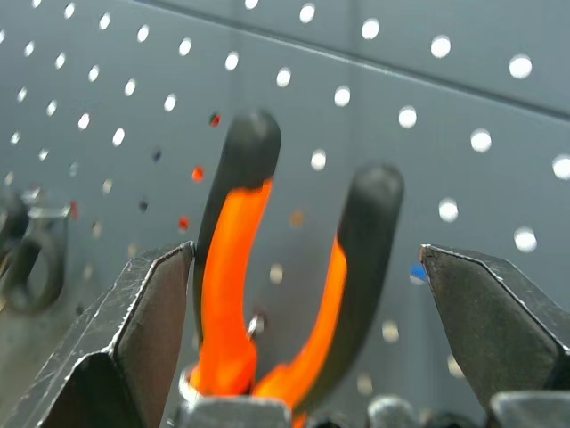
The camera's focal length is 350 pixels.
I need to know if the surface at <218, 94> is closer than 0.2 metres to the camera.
Yep.

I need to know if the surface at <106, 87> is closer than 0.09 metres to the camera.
Nope.

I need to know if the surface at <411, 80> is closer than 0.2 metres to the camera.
Yep.

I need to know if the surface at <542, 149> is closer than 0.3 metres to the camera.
Yep.

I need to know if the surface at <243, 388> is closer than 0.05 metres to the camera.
Nope.

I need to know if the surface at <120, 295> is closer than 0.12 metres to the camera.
Yep.

